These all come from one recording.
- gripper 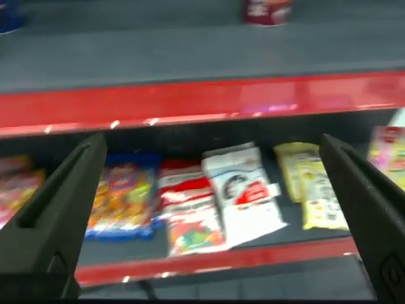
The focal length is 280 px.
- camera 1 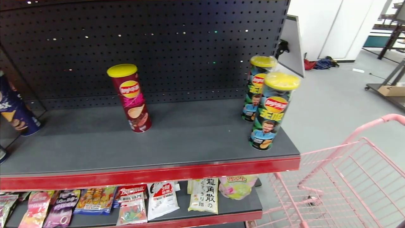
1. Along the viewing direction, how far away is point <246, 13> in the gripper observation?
15.7 inches from the camera.
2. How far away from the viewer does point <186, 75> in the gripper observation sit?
About 11.4 inches from the camera.
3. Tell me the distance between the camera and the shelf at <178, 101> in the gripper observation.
Close to 11.3 inches.
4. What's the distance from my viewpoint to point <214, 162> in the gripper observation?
It's roughly 26.5 inches from the lens.
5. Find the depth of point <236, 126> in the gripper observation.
I'd say 28.7 inches.
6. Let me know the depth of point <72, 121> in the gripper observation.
Somewhere near 11.0 inches.
